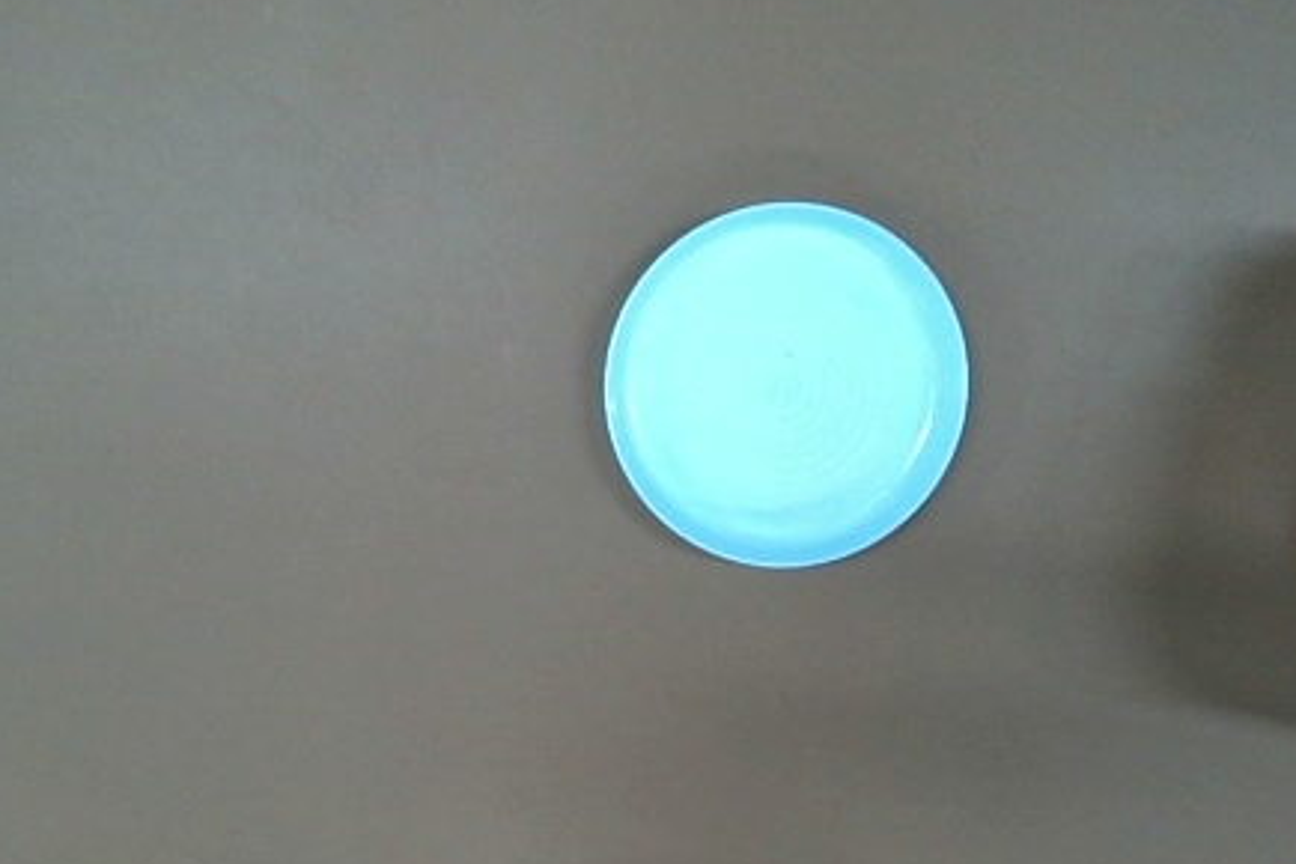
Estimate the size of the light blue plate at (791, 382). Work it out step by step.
Real size ~ 18.7 cm
Edges: (786, 204), (786, 567)
Size in the image = 567 - 204 = 363 px
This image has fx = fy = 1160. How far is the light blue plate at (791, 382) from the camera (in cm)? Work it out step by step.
Distance from the camera = focal length * real size / size in the image = 1160 * 18.7 / 363 = 59.8 cm
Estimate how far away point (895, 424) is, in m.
0.605
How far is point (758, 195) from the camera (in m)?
0.596
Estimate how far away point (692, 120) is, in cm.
59.1
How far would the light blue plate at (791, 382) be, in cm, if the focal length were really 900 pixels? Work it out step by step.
Distance from the camera = focal length * real size / size in the image = 900 * 18.7 / 363 = 46.4 cm
